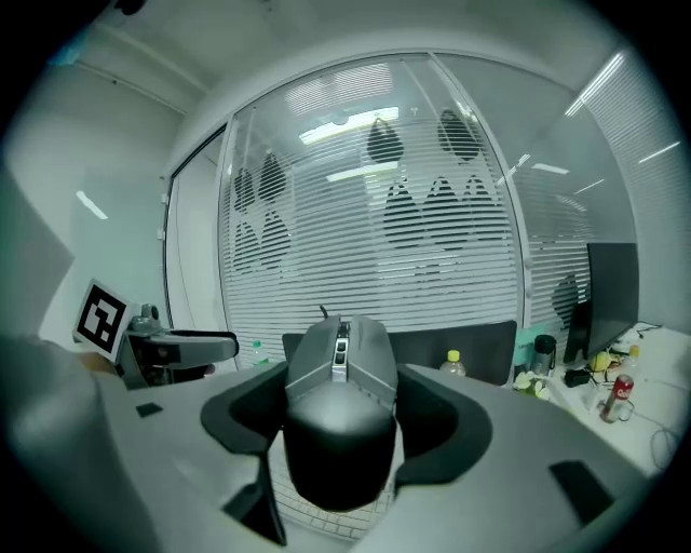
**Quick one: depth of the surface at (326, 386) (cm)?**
Somewhere near 8.5 cm.

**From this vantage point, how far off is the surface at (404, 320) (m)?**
Looks like 0.509 m.

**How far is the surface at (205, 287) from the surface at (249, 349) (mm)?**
Close to 1397 mm.

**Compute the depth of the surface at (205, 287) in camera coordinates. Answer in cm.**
149.6 cm from the camera.

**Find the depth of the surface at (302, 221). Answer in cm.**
Around 61.6 cm.

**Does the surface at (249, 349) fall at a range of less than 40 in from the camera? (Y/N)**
Y

